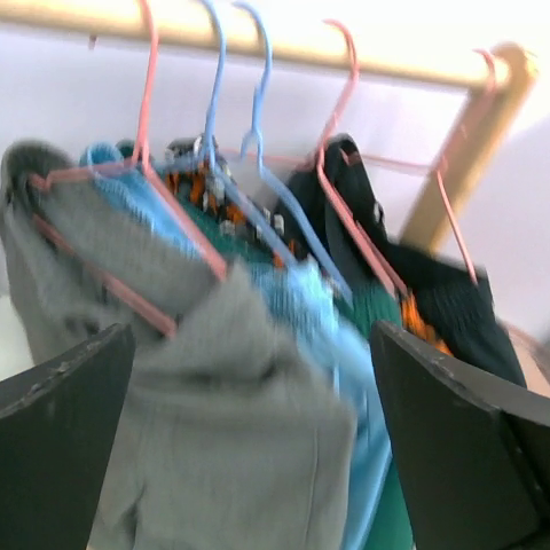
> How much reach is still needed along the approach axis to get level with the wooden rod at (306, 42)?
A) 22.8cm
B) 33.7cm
A
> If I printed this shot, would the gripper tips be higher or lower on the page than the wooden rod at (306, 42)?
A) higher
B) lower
B
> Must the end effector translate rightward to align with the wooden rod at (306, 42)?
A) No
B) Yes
B
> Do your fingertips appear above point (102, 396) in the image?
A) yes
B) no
A
